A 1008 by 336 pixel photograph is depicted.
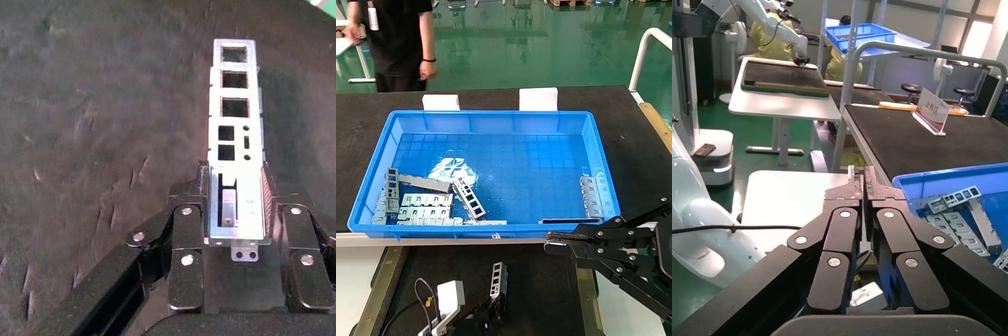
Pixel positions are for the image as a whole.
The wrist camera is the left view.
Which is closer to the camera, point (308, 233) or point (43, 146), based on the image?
point (308, 233)

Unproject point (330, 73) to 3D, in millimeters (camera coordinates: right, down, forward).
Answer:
(146, -87, 257)

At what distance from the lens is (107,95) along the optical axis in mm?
171

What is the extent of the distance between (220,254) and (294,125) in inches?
4.62

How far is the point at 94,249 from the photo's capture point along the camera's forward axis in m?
0.143

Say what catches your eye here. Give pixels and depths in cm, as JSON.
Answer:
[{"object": "tray floor", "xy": [60, 139], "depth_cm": 15.4}]

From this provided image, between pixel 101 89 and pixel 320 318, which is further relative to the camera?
pixel 101 89

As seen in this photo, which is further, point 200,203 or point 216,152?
point 216,152

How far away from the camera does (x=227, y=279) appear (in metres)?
0.164

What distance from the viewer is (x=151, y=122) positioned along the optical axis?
0.575ft

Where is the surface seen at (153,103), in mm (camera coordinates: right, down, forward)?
(-7, -37, 180)

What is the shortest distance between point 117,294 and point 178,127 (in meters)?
0.111

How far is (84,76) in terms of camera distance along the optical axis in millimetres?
169

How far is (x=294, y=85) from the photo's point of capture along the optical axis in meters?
0.233

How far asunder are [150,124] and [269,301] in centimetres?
12.3

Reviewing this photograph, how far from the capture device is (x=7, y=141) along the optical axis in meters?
0.145

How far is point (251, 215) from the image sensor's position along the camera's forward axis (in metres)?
0.145

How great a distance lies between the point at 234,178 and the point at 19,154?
3.92 inches
